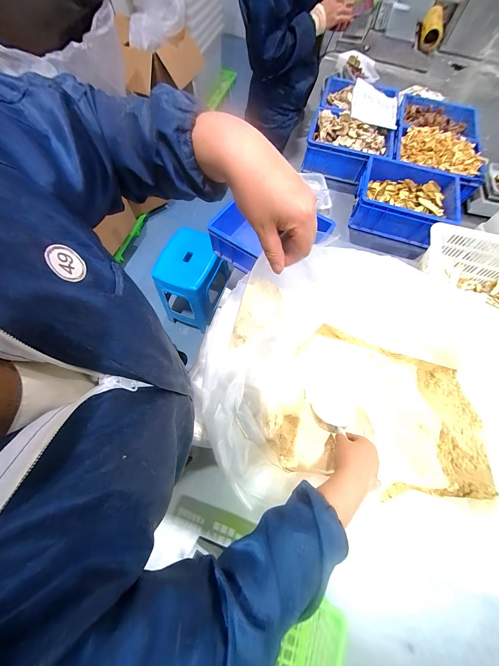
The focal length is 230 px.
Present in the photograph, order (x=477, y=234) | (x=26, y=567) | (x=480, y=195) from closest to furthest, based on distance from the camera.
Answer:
(x=26, y=567), (x=477, y=234), (x=480, y=195)

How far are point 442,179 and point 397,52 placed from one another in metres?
1.199

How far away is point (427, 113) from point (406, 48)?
0.764m

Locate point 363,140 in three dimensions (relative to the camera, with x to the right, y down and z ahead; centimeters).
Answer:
(45.5, -77.2, 92.9)

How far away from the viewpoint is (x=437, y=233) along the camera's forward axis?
0.697m

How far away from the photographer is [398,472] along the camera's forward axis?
1.845 ft

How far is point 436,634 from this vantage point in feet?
1.584

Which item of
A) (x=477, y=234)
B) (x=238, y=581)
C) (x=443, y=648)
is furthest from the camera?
(x=477, y=234)

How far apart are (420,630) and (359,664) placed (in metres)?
0.143

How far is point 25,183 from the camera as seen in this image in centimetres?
17.6

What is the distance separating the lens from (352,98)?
1022 millimetres

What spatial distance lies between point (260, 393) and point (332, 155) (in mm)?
1025

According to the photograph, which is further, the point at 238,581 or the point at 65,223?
the point at 238,581

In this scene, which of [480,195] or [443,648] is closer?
[443,648]

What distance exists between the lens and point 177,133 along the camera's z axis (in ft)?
0.703

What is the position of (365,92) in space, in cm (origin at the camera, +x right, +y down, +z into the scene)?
(51.2, -105.9, 102.1)

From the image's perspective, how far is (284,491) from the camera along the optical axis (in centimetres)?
40.6

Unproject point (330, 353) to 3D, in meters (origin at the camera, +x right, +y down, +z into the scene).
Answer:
(0.214, 0.054, 0.613)

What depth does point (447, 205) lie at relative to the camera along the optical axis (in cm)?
86.8

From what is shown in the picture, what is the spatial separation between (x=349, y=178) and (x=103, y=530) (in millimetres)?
1271

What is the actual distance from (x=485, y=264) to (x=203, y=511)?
3.582 feet

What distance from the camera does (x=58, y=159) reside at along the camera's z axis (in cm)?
20.5

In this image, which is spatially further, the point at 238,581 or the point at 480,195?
the point at 480,195
